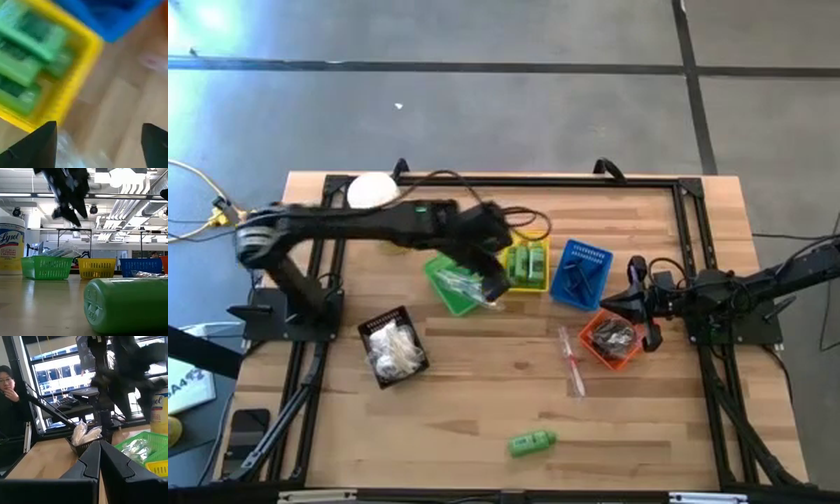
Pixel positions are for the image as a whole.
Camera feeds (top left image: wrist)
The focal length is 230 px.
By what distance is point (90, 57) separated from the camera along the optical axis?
0.195 meters

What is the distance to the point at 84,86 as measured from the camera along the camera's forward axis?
248 millimetres

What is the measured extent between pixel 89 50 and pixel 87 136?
0.097 metres

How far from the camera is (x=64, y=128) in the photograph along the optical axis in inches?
9.31

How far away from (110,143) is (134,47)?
0.114m

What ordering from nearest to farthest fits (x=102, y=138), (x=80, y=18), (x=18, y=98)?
(x=18, y=98), (x=80, y=18), (x=102, y=138)

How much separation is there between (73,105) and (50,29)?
88 mm

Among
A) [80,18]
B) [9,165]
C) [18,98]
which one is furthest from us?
[80,18]

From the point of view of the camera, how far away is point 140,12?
224 mm

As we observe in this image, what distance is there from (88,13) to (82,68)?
49mm

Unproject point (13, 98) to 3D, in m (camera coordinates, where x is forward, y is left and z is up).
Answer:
(0.176, 0.056, -0.011)

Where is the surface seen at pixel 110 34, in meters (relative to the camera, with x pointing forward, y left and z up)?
(0.210, -0.024, 0.045)

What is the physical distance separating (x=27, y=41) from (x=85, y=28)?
5.0cm

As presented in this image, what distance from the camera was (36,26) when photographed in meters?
0.186

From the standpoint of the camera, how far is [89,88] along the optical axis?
0.817 feet

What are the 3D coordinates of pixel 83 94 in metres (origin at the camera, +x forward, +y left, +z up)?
(0.246, 0.001, -0.012)

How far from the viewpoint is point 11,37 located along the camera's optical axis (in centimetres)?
18.1

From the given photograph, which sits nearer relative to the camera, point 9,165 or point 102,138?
point 9,165

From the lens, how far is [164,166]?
8.1cm

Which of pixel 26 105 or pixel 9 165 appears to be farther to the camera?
pixel 26 105

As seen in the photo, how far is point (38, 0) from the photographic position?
0.595 ft

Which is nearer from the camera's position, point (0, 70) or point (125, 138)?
point (0, 70)

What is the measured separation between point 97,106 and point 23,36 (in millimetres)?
112
